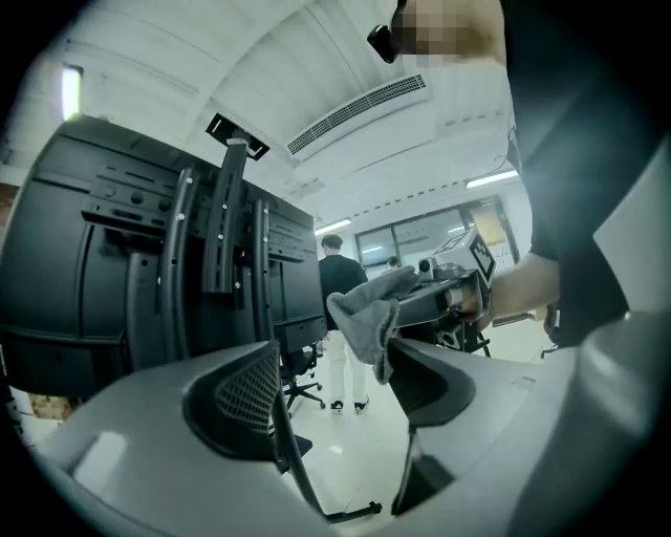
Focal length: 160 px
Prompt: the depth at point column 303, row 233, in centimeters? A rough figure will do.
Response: It's about 82cm away.

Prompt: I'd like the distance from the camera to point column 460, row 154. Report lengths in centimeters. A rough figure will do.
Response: That's 177cm.

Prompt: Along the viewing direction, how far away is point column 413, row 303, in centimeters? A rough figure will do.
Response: Its depth is about 14cm.

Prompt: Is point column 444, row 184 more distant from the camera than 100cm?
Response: Yes

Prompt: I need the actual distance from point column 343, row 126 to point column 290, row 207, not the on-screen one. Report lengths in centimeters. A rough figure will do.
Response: My estimate is 105cm.

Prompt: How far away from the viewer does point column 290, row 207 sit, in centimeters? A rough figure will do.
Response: Approximately 80cm.

